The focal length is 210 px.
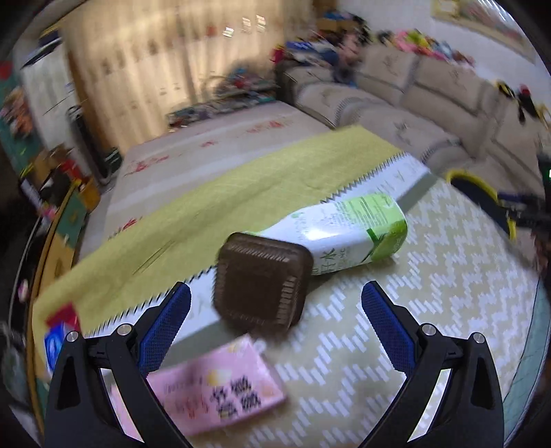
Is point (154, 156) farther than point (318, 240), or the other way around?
point (154, 156)

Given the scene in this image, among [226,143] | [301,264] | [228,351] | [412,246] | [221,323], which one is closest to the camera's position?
[228,351]

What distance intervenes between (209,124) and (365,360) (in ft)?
6.945

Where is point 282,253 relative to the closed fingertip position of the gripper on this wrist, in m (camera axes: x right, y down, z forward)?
(0.006, -0.017, 0.009)

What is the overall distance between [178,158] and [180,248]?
147.0 centimetres

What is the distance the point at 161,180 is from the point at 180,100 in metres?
1.467

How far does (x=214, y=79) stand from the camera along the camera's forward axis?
201.5cm

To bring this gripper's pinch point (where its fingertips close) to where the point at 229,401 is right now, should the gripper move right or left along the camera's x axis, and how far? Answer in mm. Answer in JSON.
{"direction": "left", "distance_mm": 26}

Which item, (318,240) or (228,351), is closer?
(228,351)

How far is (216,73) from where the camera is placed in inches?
77.62

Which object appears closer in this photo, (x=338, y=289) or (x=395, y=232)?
(x=395, y=232)

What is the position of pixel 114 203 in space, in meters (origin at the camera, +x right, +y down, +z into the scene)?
(-1.098, -0.164, 1.151)

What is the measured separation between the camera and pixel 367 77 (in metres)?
1.465

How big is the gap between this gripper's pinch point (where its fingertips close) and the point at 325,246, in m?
0.049

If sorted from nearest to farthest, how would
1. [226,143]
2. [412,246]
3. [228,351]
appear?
[228,351], [412,246], [226,143]

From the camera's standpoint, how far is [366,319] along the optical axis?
15.5 centimetres

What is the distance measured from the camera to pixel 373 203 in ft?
0.545

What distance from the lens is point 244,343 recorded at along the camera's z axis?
0.118 metres

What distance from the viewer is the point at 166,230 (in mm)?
209

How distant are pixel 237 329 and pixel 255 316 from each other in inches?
1.31

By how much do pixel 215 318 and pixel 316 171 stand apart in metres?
0.206

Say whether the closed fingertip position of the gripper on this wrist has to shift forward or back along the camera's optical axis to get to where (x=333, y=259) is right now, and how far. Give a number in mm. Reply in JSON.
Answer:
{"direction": "forward", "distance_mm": 28}

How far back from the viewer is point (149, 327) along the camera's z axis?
69 mm

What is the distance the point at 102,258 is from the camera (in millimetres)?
184

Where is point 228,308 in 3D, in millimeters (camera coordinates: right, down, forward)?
(-33, 58, 142)

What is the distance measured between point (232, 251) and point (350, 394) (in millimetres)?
143

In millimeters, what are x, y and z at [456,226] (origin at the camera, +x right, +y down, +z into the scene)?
(245, -1, 206)
